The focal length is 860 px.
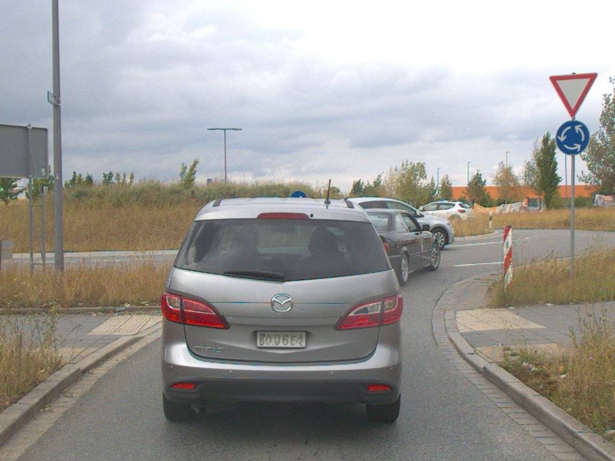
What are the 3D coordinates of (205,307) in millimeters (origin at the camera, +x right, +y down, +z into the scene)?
(-674, 480, 5646)

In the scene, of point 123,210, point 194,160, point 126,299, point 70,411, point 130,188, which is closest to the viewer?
point 70,411

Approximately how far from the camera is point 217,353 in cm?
563

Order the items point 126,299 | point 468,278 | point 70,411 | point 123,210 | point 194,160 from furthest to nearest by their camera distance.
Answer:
point 194,160
point 123,210
point 468,278
point 126,299
point 70,411

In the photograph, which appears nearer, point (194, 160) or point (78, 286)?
point (78, 286)

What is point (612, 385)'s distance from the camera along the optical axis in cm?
612

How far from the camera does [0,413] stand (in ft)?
19.7

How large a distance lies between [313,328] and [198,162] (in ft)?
96.7

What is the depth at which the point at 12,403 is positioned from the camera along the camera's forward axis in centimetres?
614

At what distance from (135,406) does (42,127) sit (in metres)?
10.2

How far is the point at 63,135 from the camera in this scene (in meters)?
14.1

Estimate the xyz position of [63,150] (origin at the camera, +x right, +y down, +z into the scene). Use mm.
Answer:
(-4024, -1259, 14105)

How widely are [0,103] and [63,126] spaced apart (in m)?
1.64

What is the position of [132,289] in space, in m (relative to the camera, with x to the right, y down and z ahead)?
(-2.66, 0.86, 13.08)

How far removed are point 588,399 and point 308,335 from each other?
2250mm

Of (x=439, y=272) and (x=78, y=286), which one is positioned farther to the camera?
(x=439, y=272)

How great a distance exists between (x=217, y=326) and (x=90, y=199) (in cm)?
2791

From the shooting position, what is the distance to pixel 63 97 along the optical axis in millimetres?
14084

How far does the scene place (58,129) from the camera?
14054 mm

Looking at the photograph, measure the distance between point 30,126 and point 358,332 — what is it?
11.4 m

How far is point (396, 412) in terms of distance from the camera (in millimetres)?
5609

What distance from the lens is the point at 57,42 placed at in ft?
45.8

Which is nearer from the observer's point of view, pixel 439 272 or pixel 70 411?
pixel 70 411
